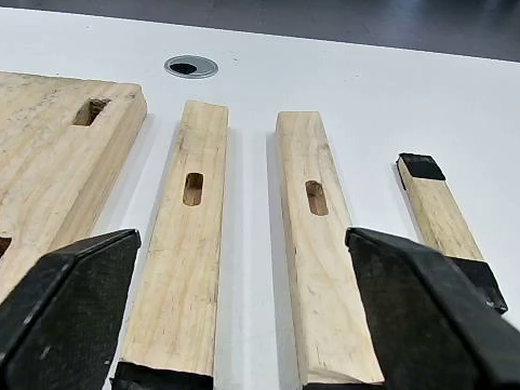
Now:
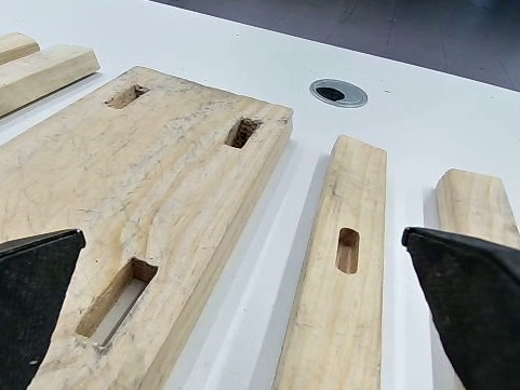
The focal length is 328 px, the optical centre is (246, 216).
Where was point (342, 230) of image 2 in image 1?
[189, 175]
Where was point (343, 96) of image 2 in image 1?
[195, 69]
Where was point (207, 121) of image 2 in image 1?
[53, 108]
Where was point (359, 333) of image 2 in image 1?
[201, 245]
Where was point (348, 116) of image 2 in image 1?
[200, 85]
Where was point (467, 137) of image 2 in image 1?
[303, 87]
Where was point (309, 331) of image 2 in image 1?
[160, 253]
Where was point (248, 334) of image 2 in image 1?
hidden
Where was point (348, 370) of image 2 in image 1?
[192, 271]
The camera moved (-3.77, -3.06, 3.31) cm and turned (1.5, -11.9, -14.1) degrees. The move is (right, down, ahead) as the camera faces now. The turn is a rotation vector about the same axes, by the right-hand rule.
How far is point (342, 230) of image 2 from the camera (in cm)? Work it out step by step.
Match in image 1: (189, 175)
Lens distortion: small
Without the rotation = (189, 175) rotated by (-1.5, 11.9, 14.1) degrees = (268, 180)
Disparity in x = 268 - 342 = -74 px
Pixels from centre = 268 - 246 = 22 px
Depth = (focal length * move right - pixels from centre * move ahead) / disparity = (328 * (-3.77) - 22 * 3.31) / (-74) = (-1236.56 - 72.82) / (-74) = -1309.38 / (-74) = 17.7 cm
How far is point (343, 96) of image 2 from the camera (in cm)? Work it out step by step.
Match in image 1: (195, 69)
Lens distortion: small
Without the rotation = (195, 69) rotated by (-1.5, 11.9, 14.1) degrees = (299, 79)
Disparity in x = 299 - 343 = -44 px
Pixels from centre = 299 - 246 = 53 px
Depth = (focal length * move right - pixels from centre * move ahead) / disparity = (328 * (-3.77) - 53 * 3.31) / (-44) = (-1236.56 - 175.43) / (-44) = -1411.99 / (-44) = 32.1 cm
